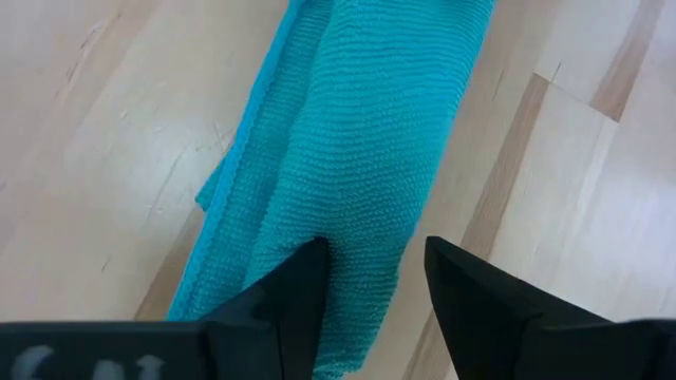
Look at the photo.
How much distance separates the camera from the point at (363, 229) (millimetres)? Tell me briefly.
Around 102 mm.
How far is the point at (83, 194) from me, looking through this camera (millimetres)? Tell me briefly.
106 mm.
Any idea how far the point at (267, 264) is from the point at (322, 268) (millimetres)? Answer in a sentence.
My estimate is 19 mm.
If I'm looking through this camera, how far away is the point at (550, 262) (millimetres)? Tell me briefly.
Looks like 131 mm.
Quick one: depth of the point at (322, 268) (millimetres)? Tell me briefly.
94 mm.
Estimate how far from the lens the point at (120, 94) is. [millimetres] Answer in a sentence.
The camera is 109 mm from the point at (120, 94).
